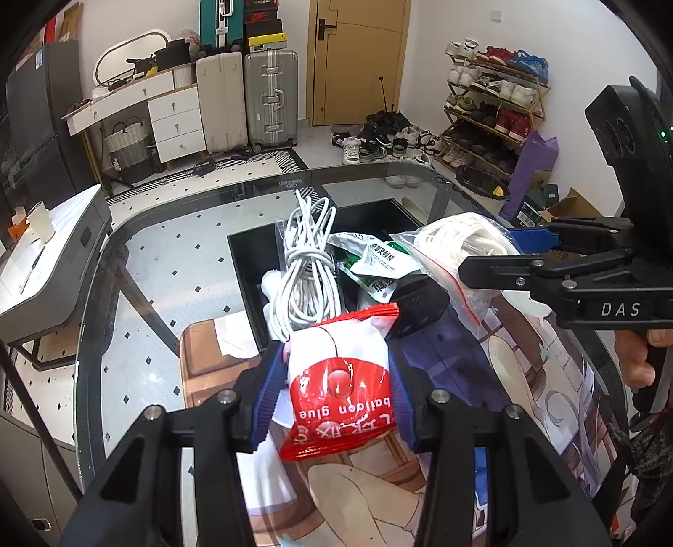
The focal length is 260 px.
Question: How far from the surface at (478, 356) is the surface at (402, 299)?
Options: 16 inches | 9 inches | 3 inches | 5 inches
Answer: 5 inches

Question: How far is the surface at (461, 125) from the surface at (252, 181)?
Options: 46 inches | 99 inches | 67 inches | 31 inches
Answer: 67 inches

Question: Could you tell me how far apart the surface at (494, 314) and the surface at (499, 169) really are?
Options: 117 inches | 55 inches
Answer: 55 inches

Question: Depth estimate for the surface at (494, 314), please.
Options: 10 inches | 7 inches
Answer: 10 inches

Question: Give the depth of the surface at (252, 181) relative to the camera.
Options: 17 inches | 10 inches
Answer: 17 inches

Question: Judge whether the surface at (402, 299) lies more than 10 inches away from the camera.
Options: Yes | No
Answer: No

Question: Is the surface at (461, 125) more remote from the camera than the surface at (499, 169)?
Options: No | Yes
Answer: Yes

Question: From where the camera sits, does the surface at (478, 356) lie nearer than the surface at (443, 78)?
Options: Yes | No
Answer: Yes

